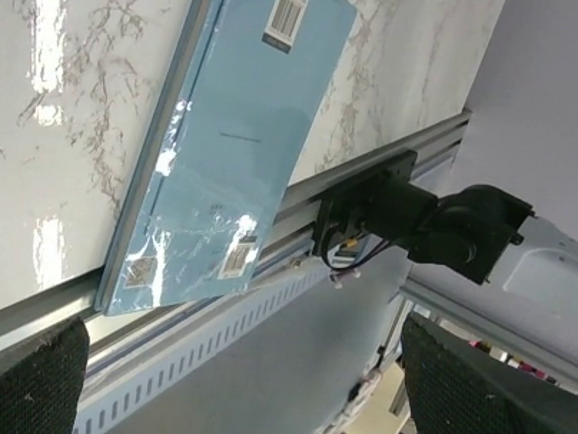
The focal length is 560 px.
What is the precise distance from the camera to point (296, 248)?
0.508 meters

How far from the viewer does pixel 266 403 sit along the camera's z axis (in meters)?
0.637

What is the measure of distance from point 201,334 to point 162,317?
0.061 m

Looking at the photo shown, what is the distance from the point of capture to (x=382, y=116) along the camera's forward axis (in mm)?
547

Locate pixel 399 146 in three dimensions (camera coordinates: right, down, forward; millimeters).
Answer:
(120, -76, 629)

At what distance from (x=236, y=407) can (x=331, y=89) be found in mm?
327

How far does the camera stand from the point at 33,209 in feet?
0.801

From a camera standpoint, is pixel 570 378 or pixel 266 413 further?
pixel 570 378

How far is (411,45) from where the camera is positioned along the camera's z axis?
52.6 cm

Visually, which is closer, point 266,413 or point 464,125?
point 266,413

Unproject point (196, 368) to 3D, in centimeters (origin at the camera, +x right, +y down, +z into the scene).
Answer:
(-7.5, 12.3, 44.4)

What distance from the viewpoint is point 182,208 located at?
1.033 ft

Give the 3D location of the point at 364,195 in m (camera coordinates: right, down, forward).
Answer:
(0.073, -0.020, 0.559)

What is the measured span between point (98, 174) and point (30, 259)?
0.052m

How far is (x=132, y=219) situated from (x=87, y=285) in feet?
0.148

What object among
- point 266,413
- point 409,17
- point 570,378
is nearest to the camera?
point 409,17

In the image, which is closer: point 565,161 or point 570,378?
point 565,161

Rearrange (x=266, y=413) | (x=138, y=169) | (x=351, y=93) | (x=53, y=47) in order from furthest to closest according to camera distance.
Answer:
1. (x=266, y=413)
2. (x=351, y=93)
3. (x=138, y=169)
4. (x=53, y=47)

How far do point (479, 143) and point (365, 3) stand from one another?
18.51 inches

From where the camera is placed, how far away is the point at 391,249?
787 millimetres

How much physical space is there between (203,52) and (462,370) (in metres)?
0.217

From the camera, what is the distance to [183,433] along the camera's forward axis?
0.478m

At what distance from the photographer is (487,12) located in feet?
2.208
